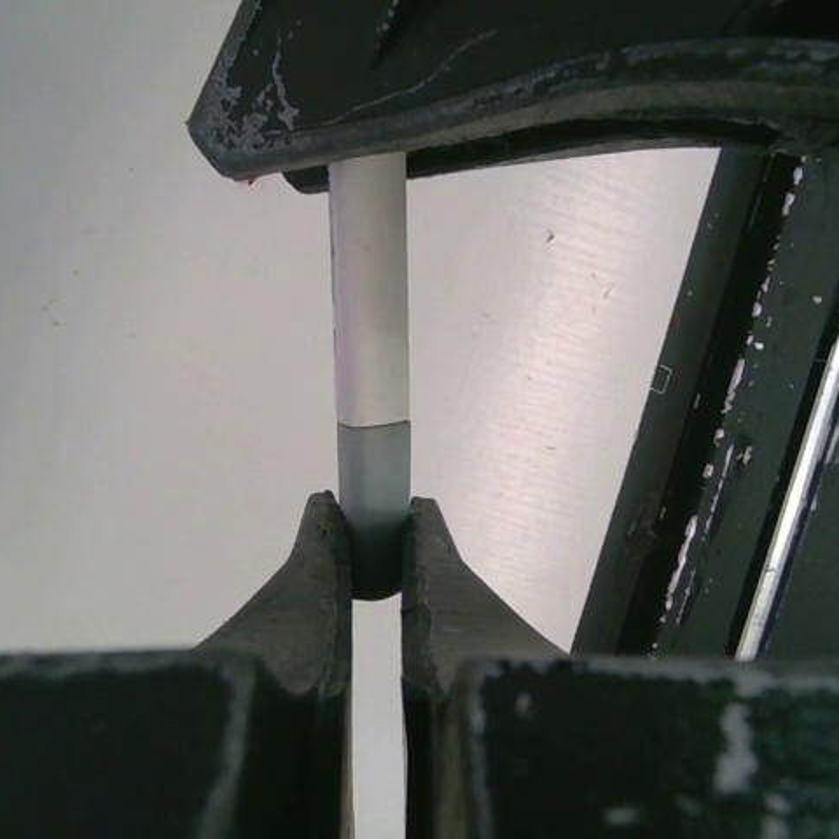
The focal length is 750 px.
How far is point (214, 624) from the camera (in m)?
0.33
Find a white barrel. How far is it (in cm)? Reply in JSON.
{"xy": [371, 289], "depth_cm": 11.7}
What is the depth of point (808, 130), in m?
0.08
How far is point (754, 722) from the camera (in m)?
0.03
